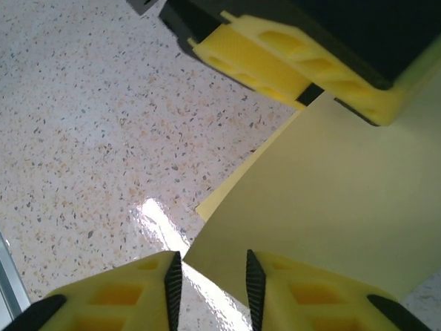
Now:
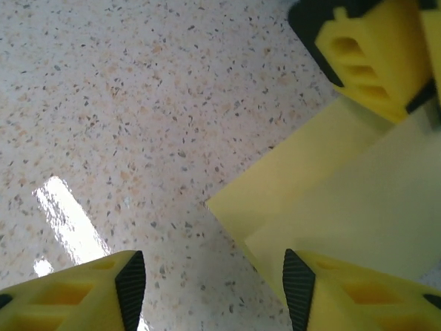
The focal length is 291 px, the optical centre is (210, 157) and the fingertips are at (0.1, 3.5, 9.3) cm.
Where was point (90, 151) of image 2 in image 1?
[107, 173]
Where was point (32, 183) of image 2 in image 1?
[70, 204]
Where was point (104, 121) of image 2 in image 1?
[115, 148]
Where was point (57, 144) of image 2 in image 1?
[85, 171]
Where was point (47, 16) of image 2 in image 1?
[75, 72]
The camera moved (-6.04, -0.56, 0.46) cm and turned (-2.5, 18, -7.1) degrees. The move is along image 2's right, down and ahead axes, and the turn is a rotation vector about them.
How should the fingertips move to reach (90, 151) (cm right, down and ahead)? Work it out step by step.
Same point in image 1: (107, 173)
Lens distortion: small
With the camera's turn undone = (107, 173) rotated by (2.5, -18, 7.1) degrees = (-14, 140)
Parallax in x = -14 - 90 = -104 px
Pixels from centre = -14 - 210 = -224 px
Depth = (focal length * move right - pixels from centre * move ahead) / parallax = (291 * (-6.04) - (-224) * 0.46) / (-104) = (-1757.64 - (-103.04)) / (-104) = -1654.6 / (-104) = 15.9 cm
Right of the camera = (x - centre x) * depth / focal length = (90 - 210) * 15.9 / 291 = -6.6 cm
Down from the camera = (y - centre y) * depth / focal length = (151 - 157) * 15.9 / 291 = -0.3 cm
From the fingertips = (right, down, depth) - fingertips = (-6.6, -0.3, 15.9) - (0.1, 3.5, 9.3) = (-6.7, -3.8, 6.6) cm
If I closed now, would that point be between the fingertips? no
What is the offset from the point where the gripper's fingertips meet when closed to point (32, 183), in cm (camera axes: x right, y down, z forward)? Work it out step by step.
Same point in image 1: (70, 204)
Lens distortion: small
With the camera's turn undone = (70, 204) rotated by (2.5, -18, 7.1) degrees = (-72, 173)
Parallax in x = -72 - 32 = -104 px
Pixels from centre = -72 - 210 = -282 px
Depth = (focal length * move right - pixels from centre * move ahead) / parallax = (291 * (-6.04) - (-282) * 0.46) / (-104) = (-1757.64 - (-129.72)) / (-104) = -1627.92 / (-104) = 15.7 cm
Right of the camera = (x - centre x) * depth / focal length = (32 - 210) * 15.7 / 291 = -9.6 cm
Down from the camera = (y - centre y) * depth / focal length = (183 - 157) * 15.7 / 291 = 1.4 cm
From the fingertips = (right, down, depth) - fingertips = (-9.6, 1.4, 15.7) - (0.1, 3.5, 9.3) = (-9.7, -2.1, 6.4) cm
If I closed now, would that point be between the fingertips? no
